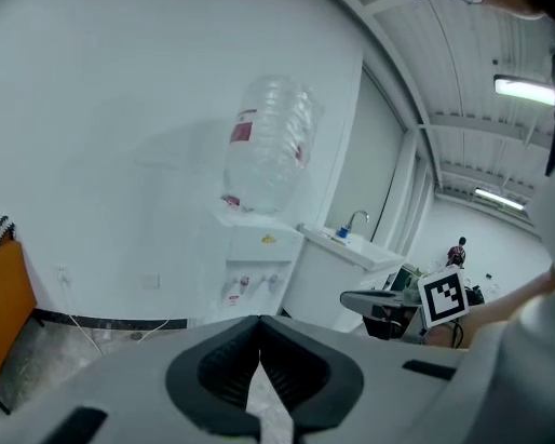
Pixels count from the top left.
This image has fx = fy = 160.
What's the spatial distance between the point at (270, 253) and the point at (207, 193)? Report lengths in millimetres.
Best guess: 441 mm.
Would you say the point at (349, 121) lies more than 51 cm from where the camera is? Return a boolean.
True
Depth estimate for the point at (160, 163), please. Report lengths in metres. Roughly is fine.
The point at (160, 163) sits about 0.57 m away.
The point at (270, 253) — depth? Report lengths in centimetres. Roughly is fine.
The camera is 49 cm from the point at (270, 253).
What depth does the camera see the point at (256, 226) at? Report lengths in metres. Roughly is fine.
0.44 m.
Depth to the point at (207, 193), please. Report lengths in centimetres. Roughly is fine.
Looks like 71 cm.
